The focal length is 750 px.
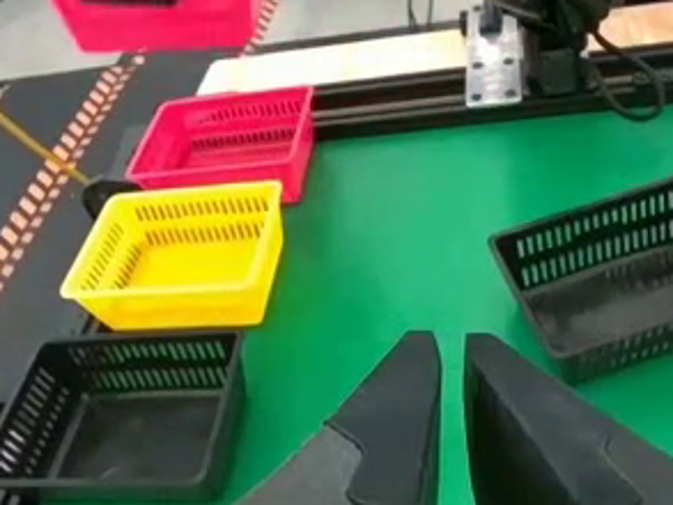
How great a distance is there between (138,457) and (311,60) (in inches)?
19.30

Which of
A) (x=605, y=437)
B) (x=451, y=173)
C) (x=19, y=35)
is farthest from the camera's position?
(x=19, y=35)

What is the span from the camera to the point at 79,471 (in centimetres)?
50.7

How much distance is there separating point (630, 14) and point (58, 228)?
184.5 centimetres

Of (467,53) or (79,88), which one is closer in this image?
(467,53)

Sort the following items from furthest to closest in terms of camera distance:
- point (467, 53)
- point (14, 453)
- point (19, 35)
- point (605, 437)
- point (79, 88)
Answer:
1. point (19, 35)
2. point (79, 88)
3. point (467, 53)
4. point (14, 453)
5. point (605, 437)

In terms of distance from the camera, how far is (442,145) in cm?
66.8

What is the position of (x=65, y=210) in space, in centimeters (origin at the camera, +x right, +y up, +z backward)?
(-80.6, 12.8, -227.2)

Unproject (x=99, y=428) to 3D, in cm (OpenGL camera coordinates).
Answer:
(-16.4, -12.2, -52.8)

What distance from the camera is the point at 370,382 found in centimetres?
8.8

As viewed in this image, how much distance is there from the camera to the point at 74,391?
1.775 feet

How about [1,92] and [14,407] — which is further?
[1,92]

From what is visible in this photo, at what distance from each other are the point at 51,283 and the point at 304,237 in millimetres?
1592

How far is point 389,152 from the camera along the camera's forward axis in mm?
681

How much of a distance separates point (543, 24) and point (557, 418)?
1.950ft

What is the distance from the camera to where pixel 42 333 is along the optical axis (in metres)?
1.898

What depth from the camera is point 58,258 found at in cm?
210.7

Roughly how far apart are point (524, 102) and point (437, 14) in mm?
2164

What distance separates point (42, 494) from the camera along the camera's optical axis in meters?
0.472

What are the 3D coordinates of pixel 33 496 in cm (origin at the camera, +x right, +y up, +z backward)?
(-19.0, -15.4, -48.0)

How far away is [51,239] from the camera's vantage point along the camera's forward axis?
2178mm

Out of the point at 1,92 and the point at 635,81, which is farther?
the point at 1,92

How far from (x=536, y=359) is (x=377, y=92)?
1.152 ft
